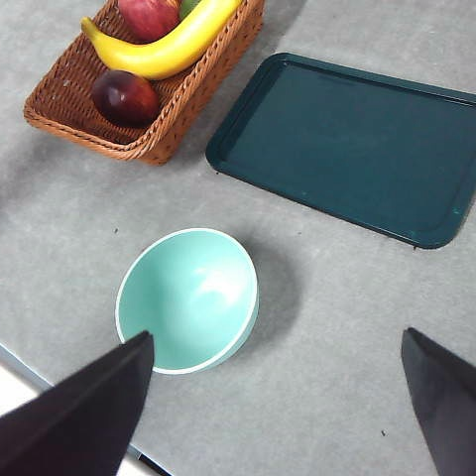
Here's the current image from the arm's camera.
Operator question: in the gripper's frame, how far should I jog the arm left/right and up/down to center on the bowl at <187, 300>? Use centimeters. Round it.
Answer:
Left: 8 cm, down: 13 cm
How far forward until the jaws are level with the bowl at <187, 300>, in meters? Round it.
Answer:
0.25 m
